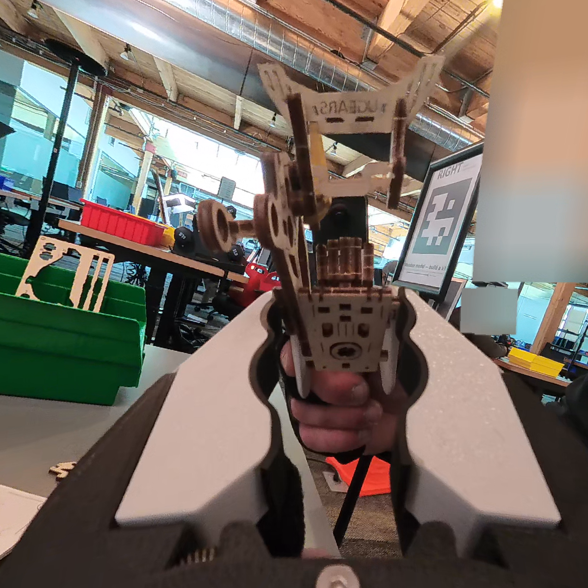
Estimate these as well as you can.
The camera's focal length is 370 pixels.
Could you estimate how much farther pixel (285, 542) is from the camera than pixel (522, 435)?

0.17 m

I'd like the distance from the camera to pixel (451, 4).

3.33 m

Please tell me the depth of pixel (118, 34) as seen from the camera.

4.00 m

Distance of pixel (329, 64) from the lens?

3.66 m

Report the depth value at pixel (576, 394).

0.33 m

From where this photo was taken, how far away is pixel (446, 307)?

1.32 m

